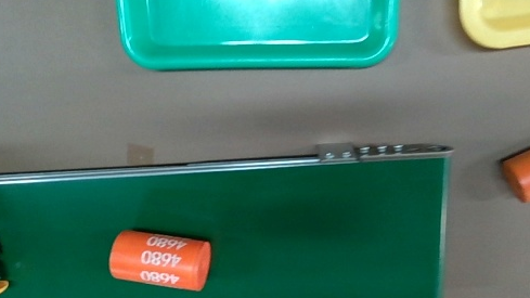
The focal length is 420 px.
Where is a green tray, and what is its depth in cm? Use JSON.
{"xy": [209, 0], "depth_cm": 39.1}
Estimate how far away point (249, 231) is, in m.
0.393
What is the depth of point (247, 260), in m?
0.403
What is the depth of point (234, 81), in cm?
41.5
